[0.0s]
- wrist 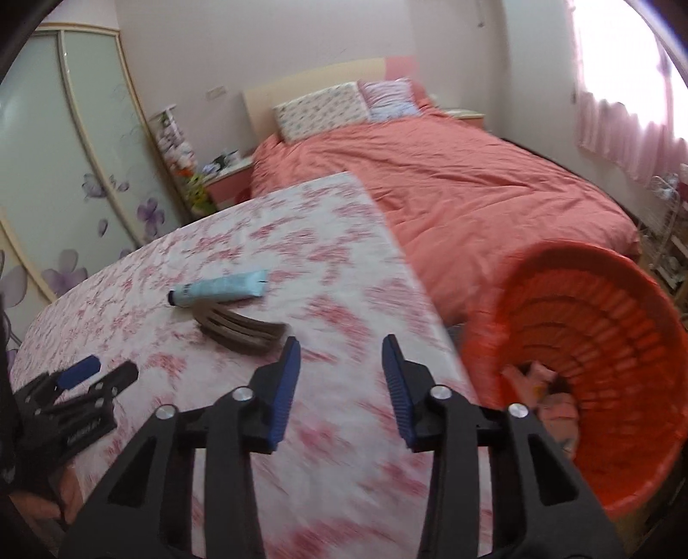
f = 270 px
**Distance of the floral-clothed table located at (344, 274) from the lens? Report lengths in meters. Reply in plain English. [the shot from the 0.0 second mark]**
About 0.232 metres.

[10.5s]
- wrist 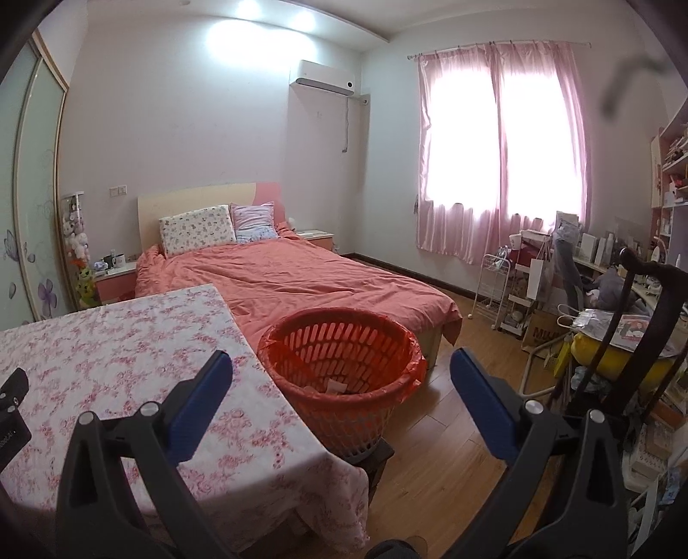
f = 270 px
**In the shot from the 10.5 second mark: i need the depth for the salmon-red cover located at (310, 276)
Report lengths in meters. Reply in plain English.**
Close to 1.519 metres.

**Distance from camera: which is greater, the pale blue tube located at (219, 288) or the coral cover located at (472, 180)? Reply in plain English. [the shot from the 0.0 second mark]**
the coral cover

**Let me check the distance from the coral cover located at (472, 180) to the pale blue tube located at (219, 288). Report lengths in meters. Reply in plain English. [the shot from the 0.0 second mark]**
Roughly 0.939 metres.

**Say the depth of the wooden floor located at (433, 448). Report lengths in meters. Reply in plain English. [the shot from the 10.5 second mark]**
It's roughly 0.919 metres from the lens.

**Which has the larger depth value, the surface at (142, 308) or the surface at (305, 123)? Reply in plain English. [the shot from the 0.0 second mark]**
The surface at (305, 123) sits farther back.

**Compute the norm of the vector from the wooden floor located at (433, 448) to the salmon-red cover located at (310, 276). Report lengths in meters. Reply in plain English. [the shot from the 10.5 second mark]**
That's roughly 1.115 metres.

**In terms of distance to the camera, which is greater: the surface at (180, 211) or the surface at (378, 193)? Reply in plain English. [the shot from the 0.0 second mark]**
The surface at (180, 211) is further.

